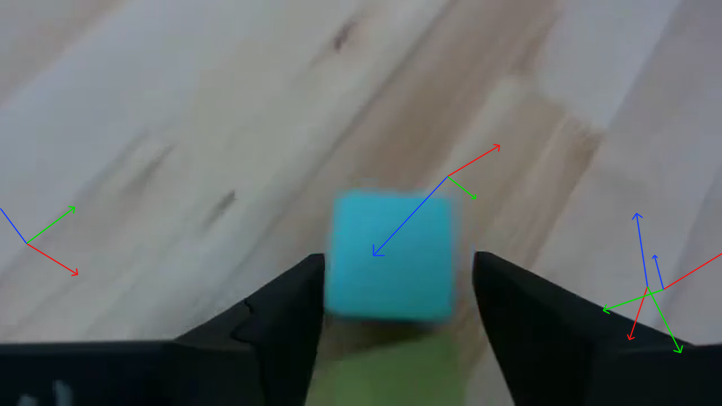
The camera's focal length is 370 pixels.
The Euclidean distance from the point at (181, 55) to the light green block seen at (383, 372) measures 5 inches.
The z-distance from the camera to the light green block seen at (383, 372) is 4 inches.
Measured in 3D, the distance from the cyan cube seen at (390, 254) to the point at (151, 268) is 3 inches.
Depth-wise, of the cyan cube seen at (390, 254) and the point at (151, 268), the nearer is the cyan cube seen at (390, 254).
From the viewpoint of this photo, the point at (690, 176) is 5 inches away.
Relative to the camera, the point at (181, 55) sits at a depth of 5 inches.
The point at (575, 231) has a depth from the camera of 5 inches.
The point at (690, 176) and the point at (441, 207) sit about 4 inches from each other.
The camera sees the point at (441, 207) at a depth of 4 inches.
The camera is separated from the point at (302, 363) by 3 inches.
